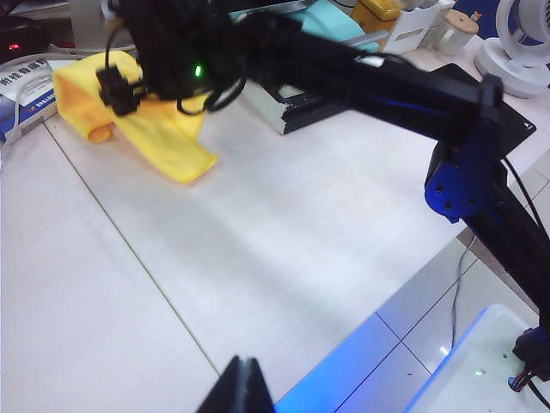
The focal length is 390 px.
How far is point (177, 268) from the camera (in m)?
0.49
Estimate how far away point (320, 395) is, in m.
1.21
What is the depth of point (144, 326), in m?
0.44
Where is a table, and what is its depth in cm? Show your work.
Position in the image: (283, 249)
Endpoints: (7, 258), (436, 253)
Apparent size = sqrt((436 - 7)^2 + (258 - 253)^2) = 429 px
Actual size: about 58.8 cm
Distance from the camera = focal length * actual size / apparent size = 390 * 58.8 / 429 = 53.5 cm
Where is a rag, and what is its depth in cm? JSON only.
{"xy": [155, 128], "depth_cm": 56.7}
